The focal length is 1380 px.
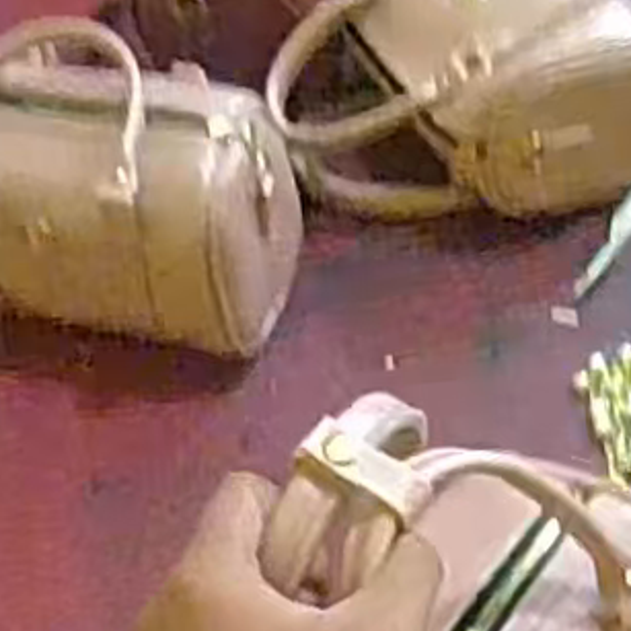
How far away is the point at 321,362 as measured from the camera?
2.853 ft

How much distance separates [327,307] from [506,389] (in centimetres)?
12.8

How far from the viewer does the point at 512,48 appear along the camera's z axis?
0.873 meters

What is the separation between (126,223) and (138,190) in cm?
2.3

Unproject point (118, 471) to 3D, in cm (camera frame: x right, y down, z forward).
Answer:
(-11.8, 9.4, 84.1)

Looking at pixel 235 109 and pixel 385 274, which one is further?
pixel 385 274

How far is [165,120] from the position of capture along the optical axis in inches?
31.10

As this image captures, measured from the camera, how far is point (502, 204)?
2.872ft

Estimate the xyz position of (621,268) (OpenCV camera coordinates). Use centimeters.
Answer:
(19.9, -3.1, 88.6)

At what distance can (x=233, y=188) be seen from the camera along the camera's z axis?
78.1cm

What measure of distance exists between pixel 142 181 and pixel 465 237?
23.5 cm

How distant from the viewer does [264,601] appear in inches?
15.78

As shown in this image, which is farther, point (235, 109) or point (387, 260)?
point (387, 260)

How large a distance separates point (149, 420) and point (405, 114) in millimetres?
265

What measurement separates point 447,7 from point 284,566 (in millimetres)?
549

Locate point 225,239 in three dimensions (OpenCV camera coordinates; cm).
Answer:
(-5.0, -4.3, 78.4)

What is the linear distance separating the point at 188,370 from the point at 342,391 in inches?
3.87

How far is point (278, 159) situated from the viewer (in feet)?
2.684

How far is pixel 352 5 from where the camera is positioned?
94.3 centimetres

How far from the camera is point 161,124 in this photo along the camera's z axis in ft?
2.564
